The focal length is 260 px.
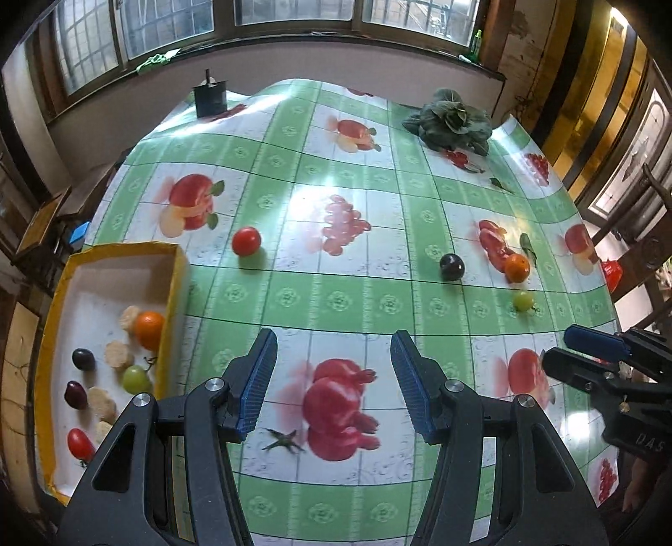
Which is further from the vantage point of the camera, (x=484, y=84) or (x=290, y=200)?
(x=484, y=84)

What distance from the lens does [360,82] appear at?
3.161 ft

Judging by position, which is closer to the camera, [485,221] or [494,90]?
[485,221]

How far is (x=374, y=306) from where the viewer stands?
9.51 inches

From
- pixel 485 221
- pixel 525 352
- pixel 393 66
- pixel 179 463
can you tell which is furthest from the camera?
pixel 393 66

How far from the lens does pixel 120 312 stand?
0.675 ft

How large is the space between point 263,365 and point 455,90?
1449 mm

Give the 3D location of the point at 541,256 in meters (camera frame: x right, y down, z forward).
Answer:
(0.311, -0.026, 0.295)

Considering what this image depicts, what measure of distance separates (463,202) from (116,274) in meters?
0.467

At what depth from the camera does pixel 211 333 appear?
8.59 inches

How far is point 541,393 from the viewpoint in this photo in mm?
193

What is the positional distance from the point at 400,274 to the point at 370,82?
1.142 metres

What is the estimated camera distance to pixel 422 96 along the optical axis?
1008mm

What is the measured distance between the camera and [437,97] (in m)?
0.407

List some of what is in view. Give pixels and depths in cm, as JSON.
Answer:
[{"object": "green grape", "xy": [523, 300], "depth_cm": 23.7}, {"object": "dark plum", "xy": [452, 266], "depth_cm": 24.8}, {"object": "leafy green vegetable", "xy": [449, 119], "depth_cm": 37.3}, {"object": "yellow-rimmed tray", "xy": [176, 269], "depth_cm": 19.9}, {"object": "loose green stem", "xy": [284, 440], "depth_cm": 17.4}, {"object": "red tomato", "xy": [247, 240], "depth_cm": 24.8}]

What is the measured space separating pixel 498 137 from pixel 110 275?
0.759m

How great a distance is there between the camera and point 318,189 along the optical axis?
12.70 inches

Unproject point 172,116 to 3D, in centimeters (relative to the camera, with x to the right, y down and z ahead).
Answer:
(-29.3, -28.9, 34.1)
